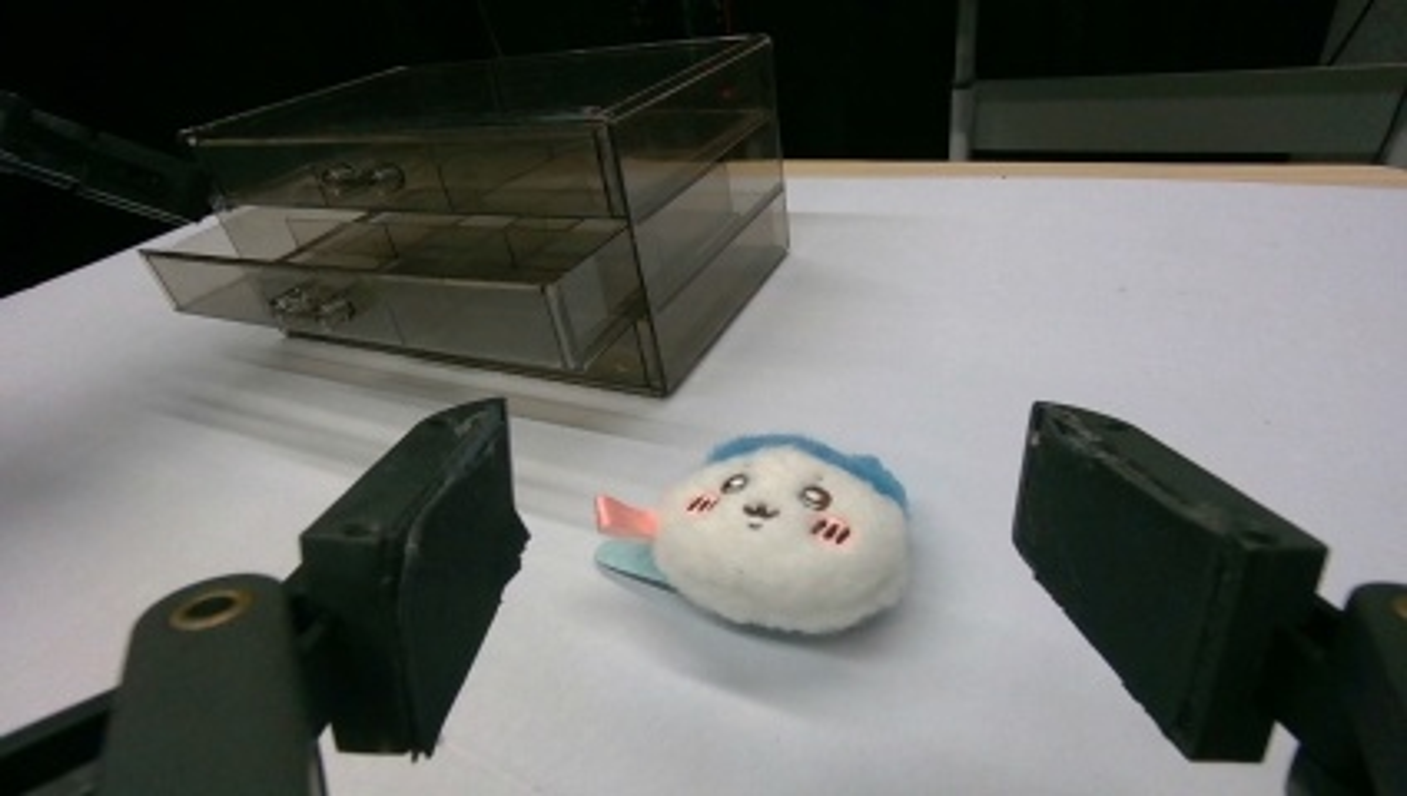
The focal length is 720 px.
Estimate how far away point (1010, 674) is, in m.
0.162
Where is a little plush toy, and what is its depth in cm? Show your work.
Position in the image: (774, 535)
Edges: (605, 533), (904, 533)
Apparent span = 904 - 605 = 299 px
True span ≈ 7.5 cm
Distance from the camera = focal length × true span / apparent span = 720 × 7.5 / 299 = 18.1 cm
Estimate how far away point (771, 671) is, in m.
0.172
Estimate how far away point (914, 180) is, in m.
0.418
